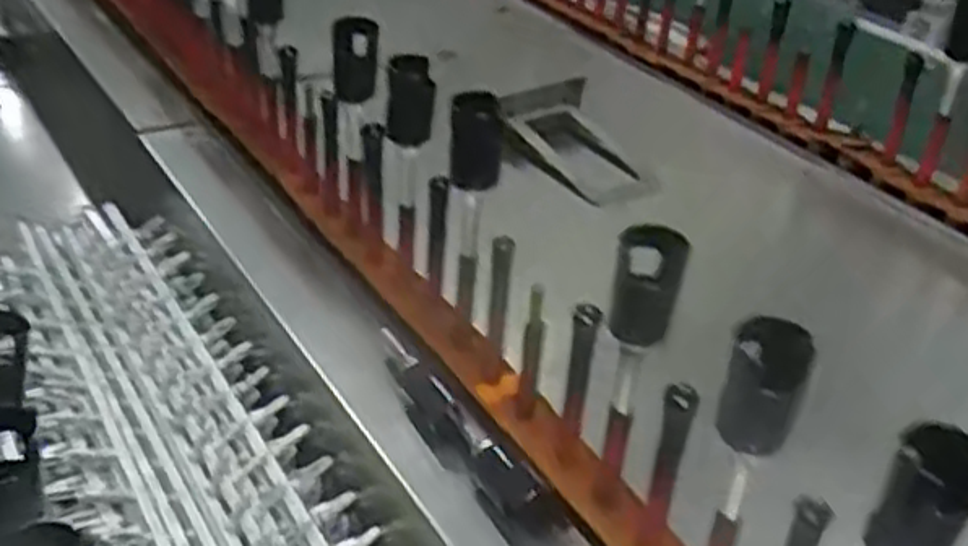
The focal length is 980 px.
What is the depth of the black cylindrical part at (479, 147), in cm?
76.5
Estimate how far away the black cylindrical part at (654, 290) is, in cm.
62.6
